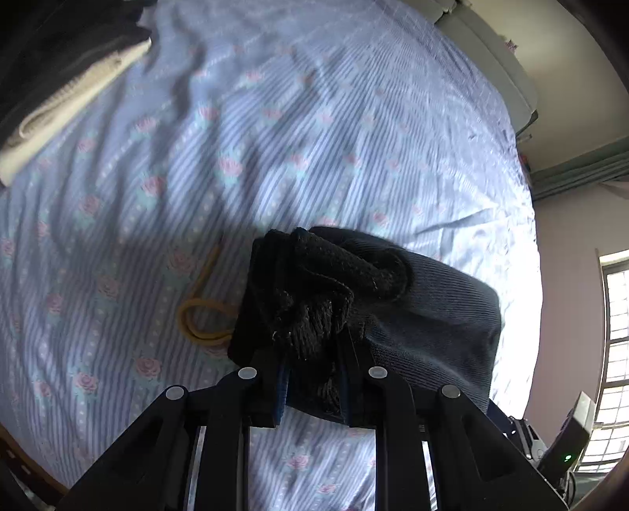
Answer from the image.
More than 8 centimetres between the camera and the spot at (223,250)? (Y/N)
Y
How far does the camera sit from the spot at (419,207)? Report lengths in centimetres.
28.3 centimetres
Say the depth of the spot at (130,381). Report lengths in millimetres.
134 millimetres
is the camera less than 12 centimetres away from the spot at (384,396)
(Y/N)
Y
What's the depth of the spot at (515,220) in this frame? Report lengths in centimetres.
52.3 centimetres
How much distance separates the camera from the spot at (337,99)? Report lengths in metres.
0.255 metres
